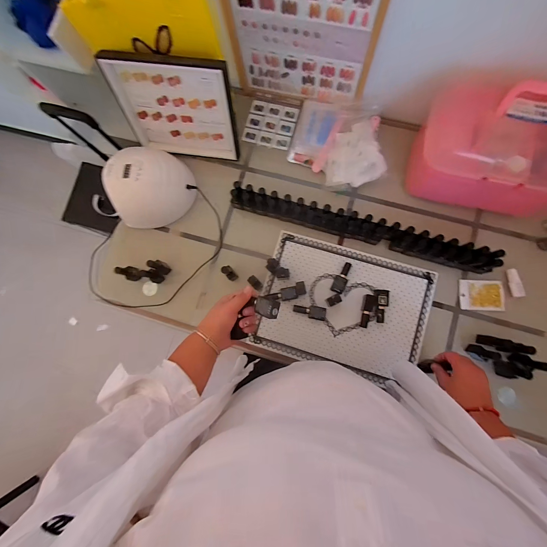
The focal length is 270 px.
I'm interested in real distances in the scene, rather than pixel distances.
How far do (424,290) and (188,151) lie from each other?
708 millimetres

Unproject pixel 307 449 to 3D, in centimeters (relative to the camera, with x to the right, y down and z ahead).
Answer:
(2.8, 14.4, 22.0)

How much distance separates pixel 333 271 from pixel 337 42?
491mm

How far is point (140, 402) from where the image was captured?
38.1 cm

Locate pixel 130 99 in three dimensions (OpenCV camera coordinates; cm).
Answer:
(-33.5, -41.0, 63.0)

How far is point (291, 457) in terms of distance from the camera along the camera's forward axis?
0.687ft

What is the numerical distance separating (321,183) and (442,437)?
57.4cm

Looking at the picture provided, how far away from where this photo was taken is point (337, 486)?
7.23 inches

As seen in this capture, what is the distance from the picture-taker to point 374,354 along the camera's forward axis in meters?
0.63

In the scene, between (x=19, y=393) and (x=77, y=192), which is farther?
(x=19, y=393)

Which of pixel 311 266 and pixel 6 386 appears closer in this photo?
pixel 311 266

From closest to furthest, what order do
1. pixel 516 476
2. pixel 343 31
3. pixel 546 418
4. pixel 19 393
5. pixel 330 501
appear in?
pixel 330 501 < pixel 516 476 < pixel 343 31 < pixel 546 418 < pixel 19 393

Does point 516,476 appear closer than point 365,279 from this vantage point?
Yes

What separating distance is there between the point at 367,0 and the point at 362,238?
44.0 cm

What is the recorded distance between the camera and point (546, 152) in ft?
1.71

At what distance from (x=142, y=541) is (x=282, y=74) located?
33.18 inches

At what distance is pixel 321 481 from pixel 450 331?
57.9 centimetres

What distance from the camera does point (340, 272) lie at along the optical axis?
2.164ft

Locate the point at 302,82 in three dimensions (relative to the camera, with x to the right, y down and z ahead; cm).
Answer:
(7.5, -48.6, 67.8)

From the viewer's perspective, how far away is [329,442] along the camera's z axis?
23.1 centimetres

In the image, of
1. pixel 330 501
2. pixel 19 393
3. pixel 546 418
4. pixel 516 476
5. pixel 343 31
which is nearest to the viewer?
pixel 330 501

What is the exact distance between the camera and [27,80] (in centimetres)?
72.4

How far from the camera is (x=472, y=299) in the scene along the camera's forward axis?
0.63m
